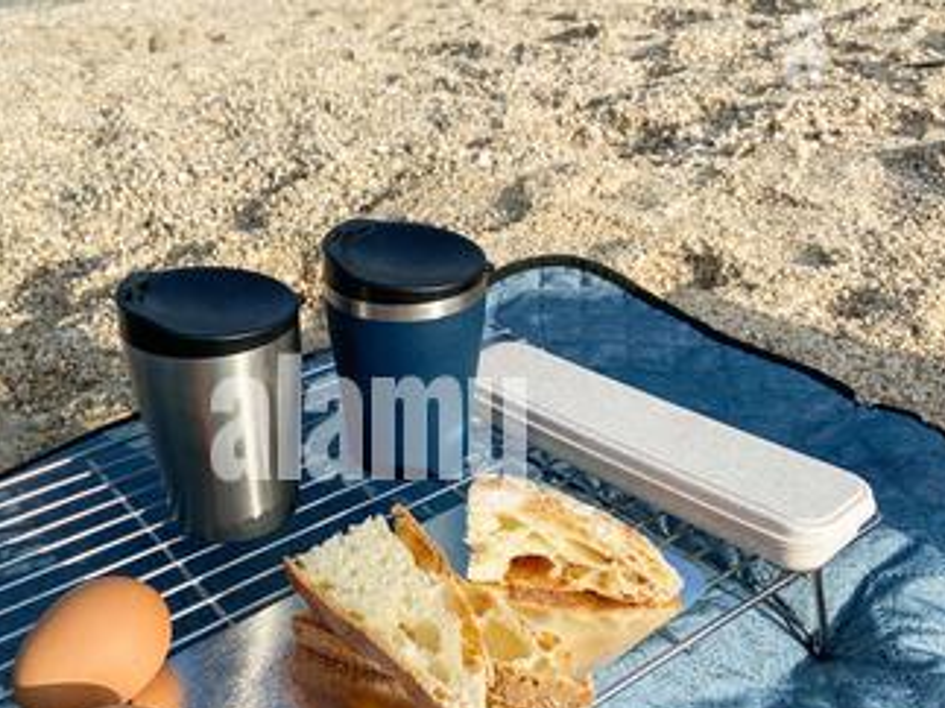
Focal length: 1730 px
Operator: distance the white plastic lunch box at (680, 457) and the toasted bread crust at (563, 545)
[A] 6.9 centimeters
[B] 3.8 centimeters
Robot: A
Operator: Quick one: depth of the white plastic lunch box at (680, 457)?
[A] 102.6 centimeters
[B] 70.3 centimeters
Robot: B
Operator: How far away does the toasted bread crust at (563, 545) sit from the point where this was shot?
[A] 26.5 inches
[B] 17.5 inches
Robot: A
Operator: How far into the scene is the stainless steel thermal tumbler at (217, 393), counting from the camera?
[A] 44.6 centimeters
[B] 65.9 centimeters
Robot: B
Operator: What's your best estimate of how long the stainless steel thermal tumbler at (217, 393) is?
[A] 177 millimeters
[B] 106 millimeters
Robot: B
